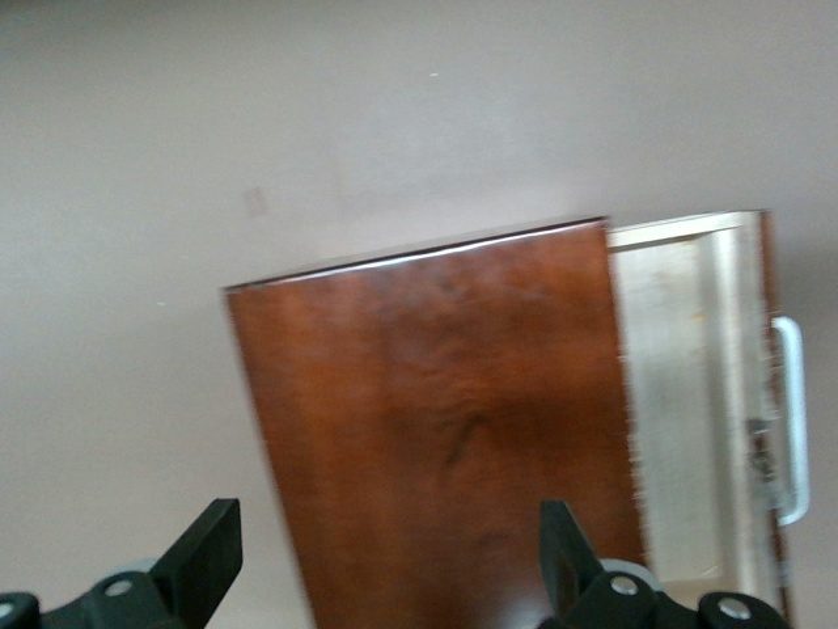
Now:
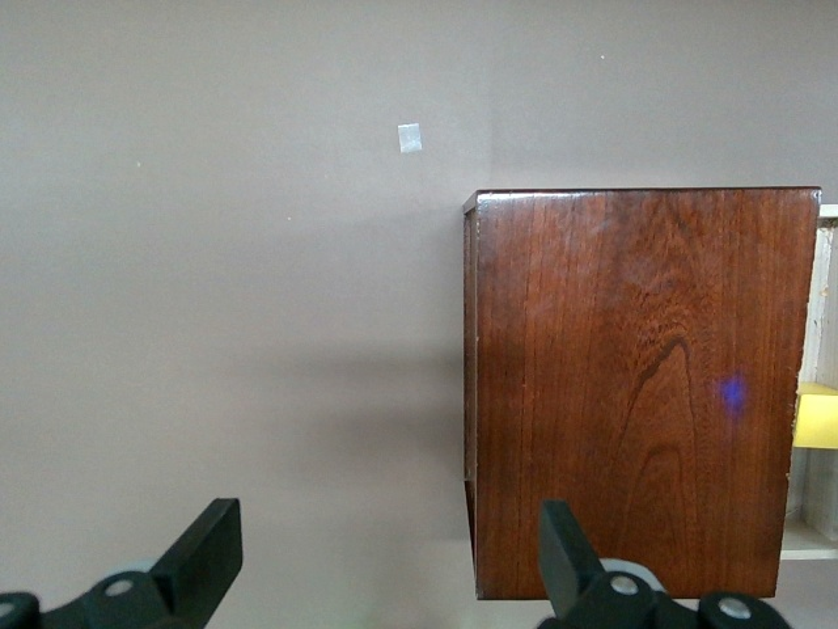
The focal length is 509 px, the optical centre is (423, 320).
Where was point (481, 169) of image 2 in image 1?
[329, 221]
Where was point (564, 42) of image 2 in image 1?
[390, 69]
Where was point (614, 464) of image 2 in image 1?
[439, 558]
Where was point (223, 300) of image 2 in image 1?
[119, 390]
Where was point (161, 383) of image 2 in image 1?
[83, 474]
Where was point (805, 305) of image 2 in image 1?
[619, 359]
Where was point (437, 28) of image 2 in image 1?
[257, 83]
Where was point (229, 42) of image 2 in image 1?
[68, 141]
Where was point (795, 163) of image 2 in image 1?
[683, 149]
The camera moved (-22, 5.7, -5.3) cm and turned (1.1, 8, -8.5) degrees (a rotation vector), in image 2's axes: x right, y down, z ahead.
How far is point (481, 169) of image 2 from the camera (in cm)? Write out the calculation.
In image 1: (329, 221)
Lens distortion: small
Without the rotation = (329, 221) rotated by (-1.1, -8, 8.5) degrees = (270, 209)
Disparity in x = 270 - 481 = -211 px
Pixels from centre = 270 - 423 = -153 px
Depth = (focal length * move right - pixels from centre * move ahead) / disparity = (509 * (-22) - (-153) * (-5.3)) / (-211) = (-11198 - 810.9) / (-211) = -12008.9 / (-211) = 56.9 cm
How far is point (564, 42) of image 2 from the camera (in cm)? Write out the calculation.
In image 1: (390, 69)
Lens distortion: small
Without the rotation = (390, 69) rotated by (-1.1, -8, 8.5) degrees = (356, 70)
Disparity in x = 356 - 564 = -208 px
Pixels from centre = 356 - 423 = -67 px
Depth = (focal length * move right - pixels from centre * move ahead) / disparity = (509 * (-22) - (-67) * (-5.3)) / (-208) = (-11198 - 355.1) / (-208) = -11553.1 / (-208) = 55.5 cm
